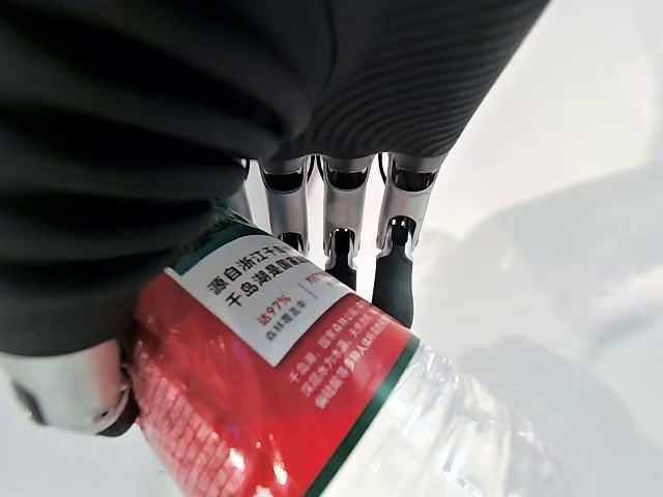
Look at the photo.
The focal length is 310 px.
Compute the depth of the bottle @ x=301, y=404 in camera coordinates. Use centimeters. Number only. 6.8
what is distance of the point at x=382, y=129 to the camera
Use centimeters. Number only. 7.7
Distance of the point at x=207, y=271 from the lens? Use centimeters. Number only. 8.4
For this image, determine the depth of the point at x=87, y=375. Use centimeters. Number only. 7.6
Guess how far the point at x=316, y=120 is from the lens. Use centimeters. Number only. 7.0
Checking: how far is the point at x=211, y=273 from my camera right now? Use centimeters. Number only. 8.3
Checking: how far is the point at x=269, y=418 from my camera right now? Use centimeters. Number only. 6.7
